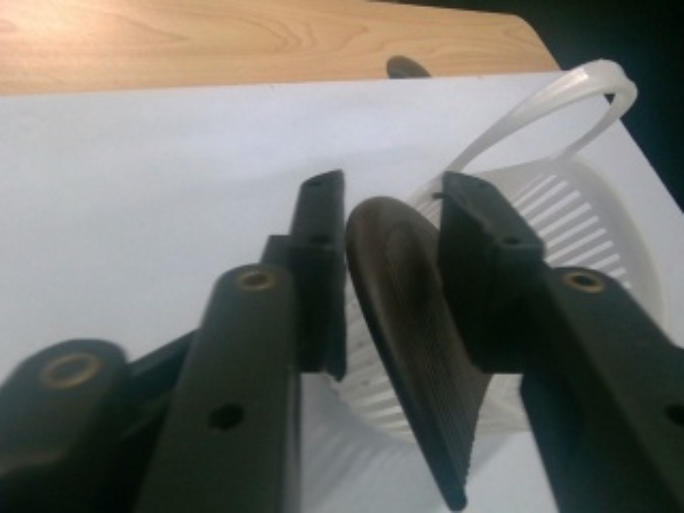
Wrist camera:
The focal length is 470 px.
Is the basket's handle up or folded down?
The basket's handle is sticking up above its rim.
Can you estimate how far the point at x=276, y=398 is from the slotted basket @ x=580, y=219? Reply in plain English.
About 207 millimeters, straight-line.
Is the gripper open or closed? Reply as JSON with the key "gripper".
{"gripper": "open"}
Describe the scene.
A dark two-fingered gripper reaches over a white surface, with a dark brown, ridged, tapered object between its fingertips. Behind it is a white plastic basket with slotted sides and a looped handle. Light wood-grain furniture is visible at the top, with a dark area in the upper right.
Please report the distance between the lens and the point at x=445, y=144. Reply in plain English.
Maybe 321 millimeters.
